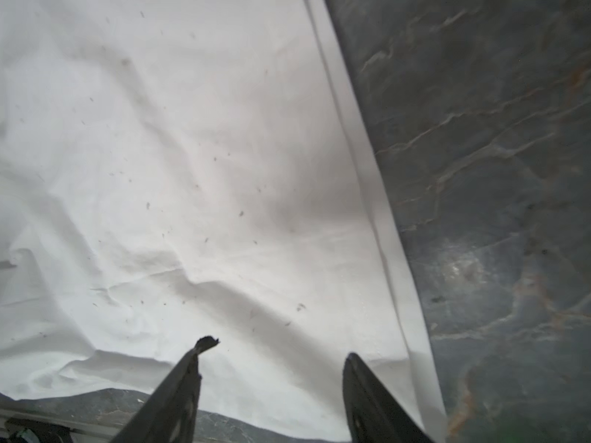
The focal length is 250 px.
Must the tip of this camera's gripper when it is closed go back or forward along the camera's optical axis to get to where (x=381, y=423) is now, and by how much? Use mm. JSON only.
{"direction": "back", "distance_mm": 29}

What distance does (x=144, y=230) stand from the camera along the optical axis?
18.6 cm

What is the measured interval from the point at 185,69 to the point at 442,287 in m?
0.189

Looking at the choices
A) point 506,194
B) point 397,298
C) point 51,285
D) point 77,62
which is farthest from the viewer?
point 51,285

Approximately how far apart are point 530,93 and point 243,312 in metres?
0.185

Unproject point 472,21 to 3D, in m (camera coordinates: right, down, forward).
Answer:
(0.074, -0.079, 0.112)

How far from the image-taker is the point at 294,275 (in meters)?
0.160

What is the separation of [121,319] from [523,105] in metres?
0.311

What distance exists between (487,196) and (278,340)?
0.469 feet

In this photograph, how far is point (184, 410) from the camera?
2.95 inches

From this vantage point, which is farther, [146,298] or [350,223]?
[146,298]

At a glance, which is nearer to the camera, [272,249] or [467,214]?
[467,214]

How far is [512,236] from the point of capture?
0.410 feet

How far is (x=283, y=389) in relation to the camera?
7.15 inches

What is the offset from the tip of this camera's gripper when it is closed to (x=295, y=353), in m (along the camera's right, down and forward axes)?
(0.009, 0.034, 0.078)

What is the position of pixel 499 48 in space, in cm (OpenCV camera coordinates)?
(8.5, -6.8, 11.2)

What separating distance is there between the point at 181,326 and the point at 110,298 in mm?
83

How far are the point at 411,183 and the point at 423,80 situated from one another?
0.147 feet

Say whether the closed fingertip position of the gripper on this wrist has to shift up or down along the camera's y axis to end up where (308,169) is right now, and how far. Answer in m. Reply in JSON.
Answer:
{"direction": "up", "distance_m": 0.078}

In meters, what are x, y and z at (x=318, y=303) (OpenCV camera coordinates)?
(0.013, 0.049, 0.160)

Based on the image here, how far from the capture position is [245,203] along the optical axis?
0.157 meters

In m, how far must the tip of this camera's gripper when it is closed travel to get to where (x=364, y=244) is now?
0.080

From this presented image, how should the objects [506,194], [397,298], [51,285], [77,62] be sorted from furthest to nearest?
[51,285] > [77,62] > [397,298] > [506,194]

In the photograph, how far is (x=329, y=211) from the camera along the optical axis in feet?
0.481

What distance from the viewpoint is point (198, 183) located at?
16.3 cm

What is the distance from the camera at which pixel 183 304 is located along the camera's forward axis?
0.191 meters

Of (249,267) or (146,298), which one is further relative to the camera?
(146,298)
